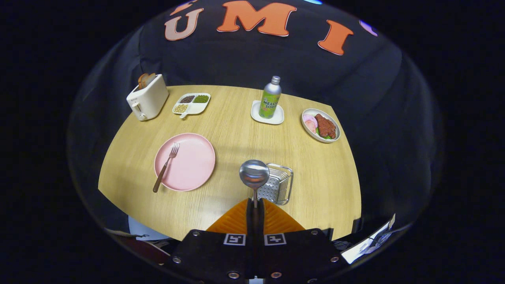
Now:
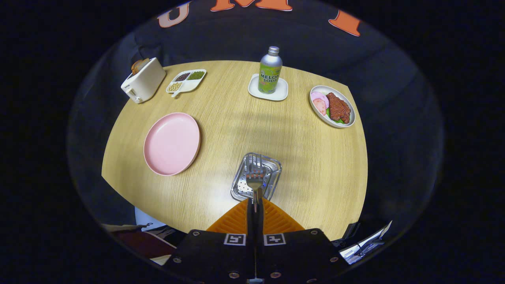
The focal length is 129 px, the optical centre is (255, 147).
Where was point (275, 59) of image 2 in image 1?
[276, 87]
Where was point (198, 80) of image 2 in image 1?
[204, 104]
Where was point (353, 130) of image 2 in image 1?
[339, 143]
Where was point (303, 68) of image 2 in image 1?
[293, 93]
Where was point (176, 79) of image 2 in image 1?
[181, 101]
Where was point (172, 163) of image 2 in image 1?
[186, 179]
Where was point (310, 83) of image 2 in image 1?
[300, 107]
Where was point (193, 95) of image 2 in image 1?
[200, 118]
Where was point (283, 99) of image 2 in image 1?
[280, 122]
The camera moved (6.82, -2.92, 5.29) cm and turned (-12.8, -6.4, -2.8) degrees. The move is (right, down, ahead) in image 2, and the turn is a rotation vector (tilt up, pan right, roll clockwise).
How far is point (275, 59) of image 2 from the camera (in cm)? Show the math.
In image 1: (276, 87)
Lens distortion: too large to triangulate
Estimated depth ≈ 25.0 cm
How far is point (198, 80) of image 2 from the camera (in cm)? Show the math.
In image 1: (204, 104)
Lens distortion: too large to triangulate
Estimated depth ≈ 39.1 cm
